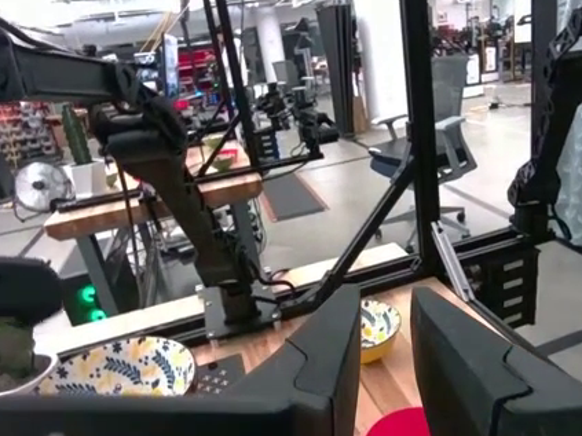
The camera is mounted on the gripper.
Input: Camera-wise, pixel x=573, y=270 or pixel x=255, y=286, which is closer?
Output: It looks like pixel x=255, y=286 is nearer.
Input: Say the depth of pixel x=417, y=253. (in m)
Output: It's 0.86 meters away.
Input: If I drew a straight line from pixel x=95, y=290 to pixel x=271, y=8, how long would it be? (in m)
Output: I'd say 3.68 meters.
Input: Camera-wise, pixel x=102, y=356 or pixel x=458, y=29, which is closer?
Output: Looks like pixel x=102, y=356.
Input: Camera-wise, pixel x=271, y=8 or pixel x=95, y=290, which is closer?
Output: Pixel x=95, y=290, I think.
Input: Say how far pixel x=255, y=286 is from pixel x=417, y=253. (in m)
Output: That's roughly 0.32 meters.
